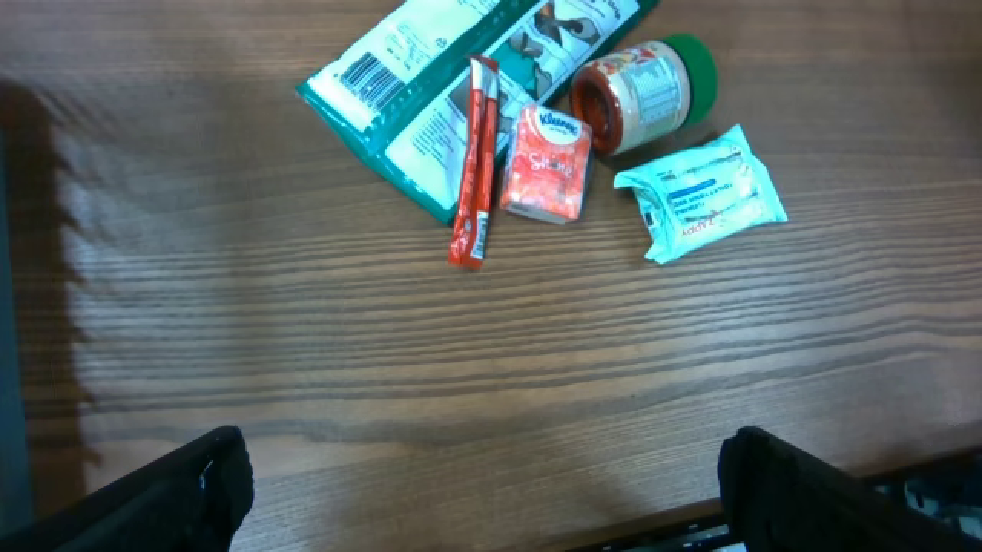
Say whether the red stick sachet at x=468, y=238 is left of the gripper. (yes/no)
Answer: yes
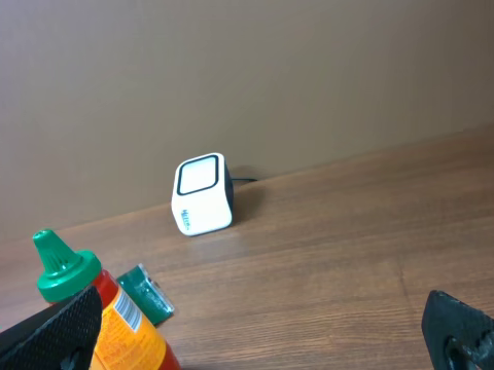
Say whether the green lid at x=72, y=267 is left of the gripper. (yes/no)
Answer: yes
